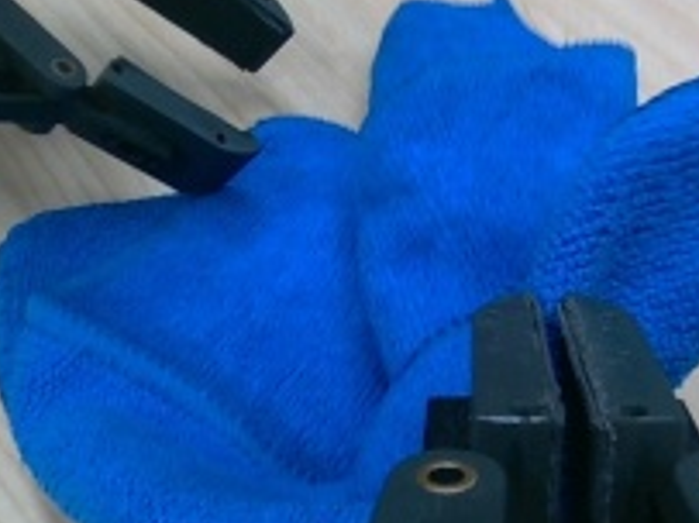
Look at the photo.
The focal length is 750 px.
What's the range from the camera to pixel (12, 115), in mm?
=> 180 millimeters
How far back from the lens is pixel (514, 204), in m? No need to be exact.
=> 0.17 meters
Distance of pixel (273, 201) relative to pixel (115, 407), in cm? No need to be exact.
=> 7 centimeters
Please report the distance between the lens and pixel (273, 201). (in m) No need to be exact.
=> 0.20 meters
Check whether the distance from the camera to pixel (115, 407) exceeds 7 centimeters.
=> yep
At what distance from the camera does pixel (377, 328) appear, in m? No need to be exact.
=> 0.17 meters
